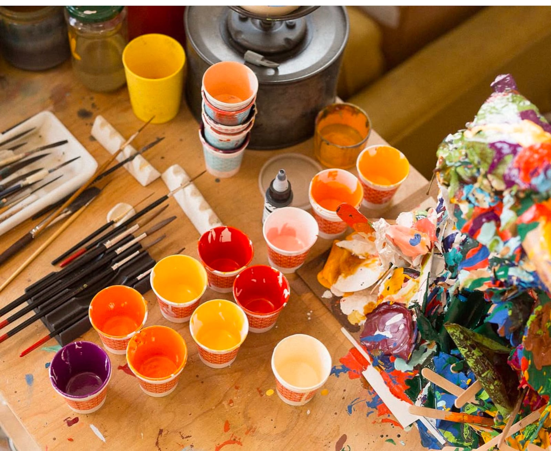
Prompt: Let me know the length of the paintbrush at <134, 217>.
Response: About 0.275 metres.

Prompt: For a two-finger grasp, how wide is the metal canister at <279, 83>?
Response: About 0.178 metres.

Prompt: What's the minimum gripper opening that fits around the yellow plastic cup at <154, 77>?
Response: About 0.066 metres.

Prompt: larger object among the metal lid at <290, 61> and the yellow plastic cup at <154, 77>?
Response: The metal lid.

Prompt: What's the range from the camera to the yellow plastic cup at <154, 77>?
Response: About 1.172 metres.

